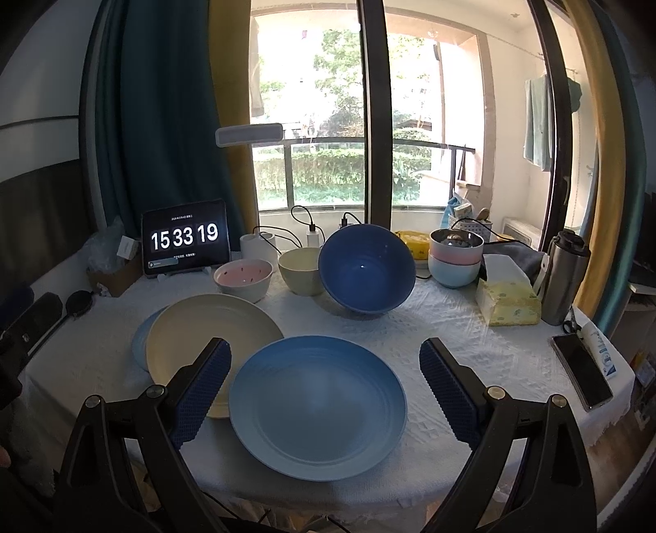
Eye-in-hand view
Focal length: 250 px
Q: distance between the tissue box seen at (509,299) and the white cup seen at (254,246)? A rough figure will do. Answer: ~57 centimeters.
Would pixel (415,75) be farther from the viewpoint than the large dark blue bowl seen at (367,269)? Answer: Yes.
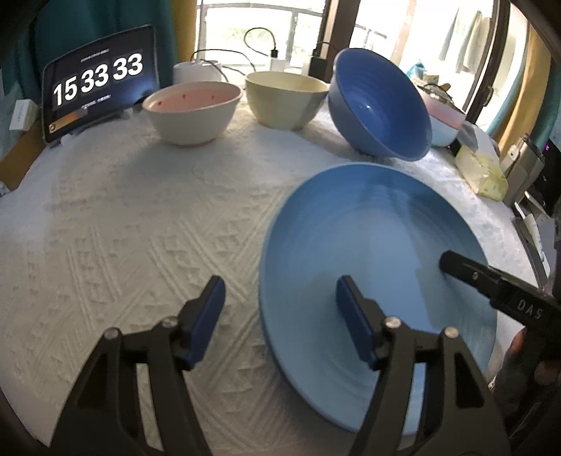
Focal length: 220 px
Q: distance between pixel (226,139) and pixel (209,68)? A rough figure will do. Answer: ~18 centimeters.
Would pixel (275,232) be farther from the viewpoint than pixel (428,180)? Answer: No.
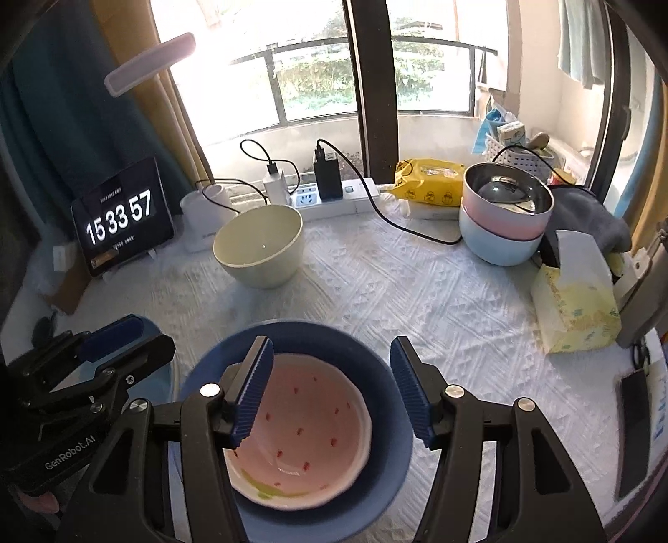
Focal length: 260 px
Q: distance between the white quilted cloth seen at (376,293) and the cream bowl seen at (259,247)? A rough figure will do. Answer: ~18 centimeters.
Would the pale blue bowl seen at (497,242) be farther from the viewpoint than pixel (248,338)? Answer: Yes.
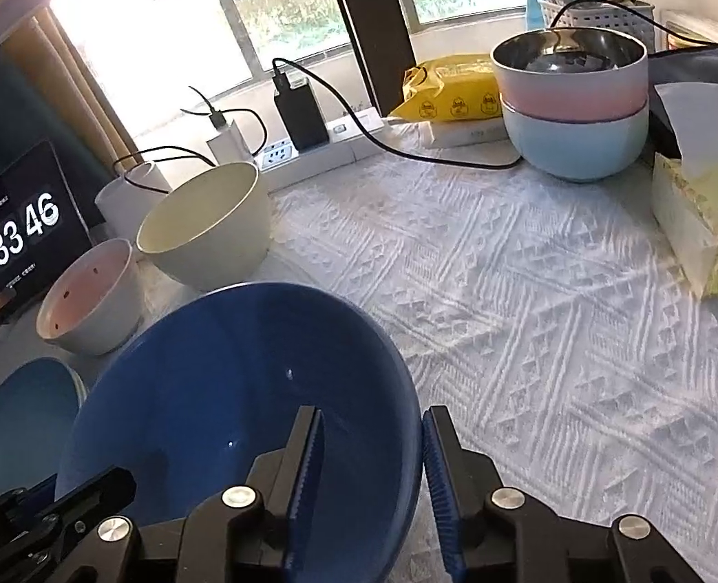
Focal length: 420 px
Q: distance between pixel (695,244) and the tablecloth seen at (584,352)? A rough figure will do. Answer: ~10 centimeters.
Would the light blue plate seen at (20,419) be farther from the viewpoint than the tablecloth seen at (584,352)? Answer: Yes.
